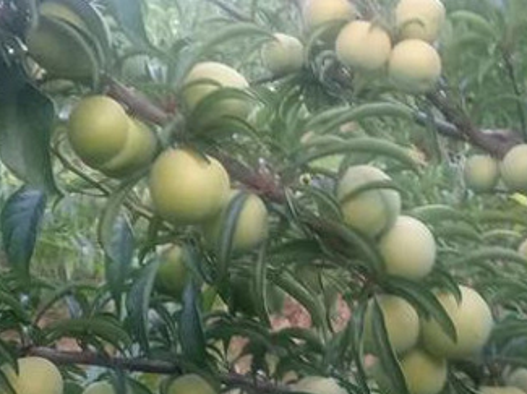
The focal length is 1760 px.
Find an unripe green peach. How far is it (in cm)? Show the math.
Position in the image: (188, 187)
Edge pixels: (149, 172), (224, 201)
Apparent size = √((224 − 149)² + (201 − 172)²) = 80 px
True size ≈ 4.8 cm
Distance from the camera = focal length × true size ÷ apparent size = 1760 × 4.8 ÷ 80 = 105.6 cm
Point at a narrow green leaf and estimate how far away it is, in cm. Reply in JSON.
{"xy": [21, 125], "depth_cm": 103.9}
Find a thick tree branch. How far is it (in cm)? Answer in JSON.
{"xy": [93, 359], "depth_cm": 122.8}
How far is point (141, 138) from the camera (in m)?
1.063
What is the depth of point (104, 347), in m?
1.244
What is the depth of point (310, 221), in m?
1.121
